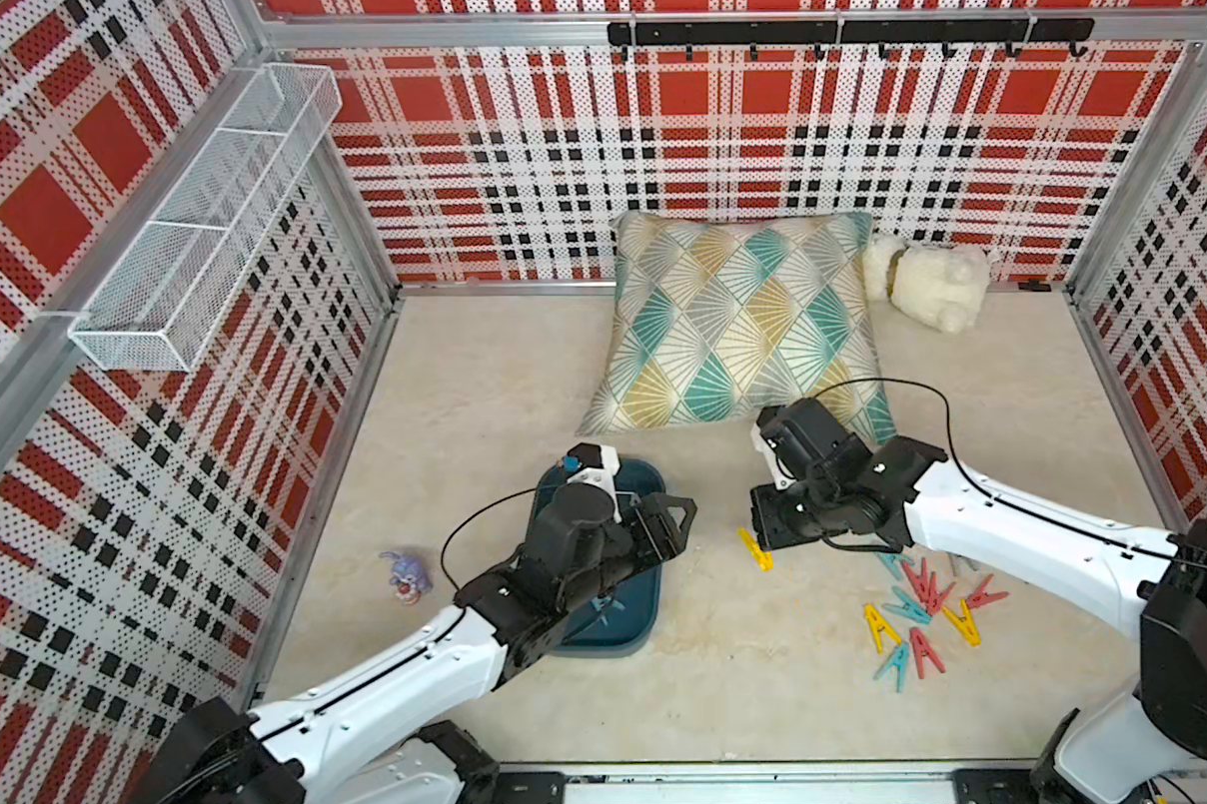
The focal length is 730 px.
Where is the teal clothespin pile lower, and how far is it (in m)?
(904, 606), 0.881 m
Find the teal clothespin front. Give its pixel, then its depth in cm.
(898, 658), 83.2 cm
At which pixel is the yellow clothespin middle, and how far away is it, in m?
(879, 629), 0.858 m
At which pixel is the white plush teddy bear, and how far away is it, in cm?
(927, 289), 113.0 cm
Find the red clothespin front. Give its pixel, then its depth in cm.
(923, 651), 84.2 cm
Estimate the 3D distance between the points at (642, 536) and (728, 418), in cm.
26.3
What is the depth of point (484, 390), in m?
1.11
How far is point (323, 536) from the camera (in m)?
0.95
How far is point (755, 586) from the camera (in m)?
0.90
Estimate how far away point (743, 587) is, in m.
0.90
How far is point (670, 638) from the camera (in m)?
0.86
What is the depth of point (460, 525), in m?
0.72
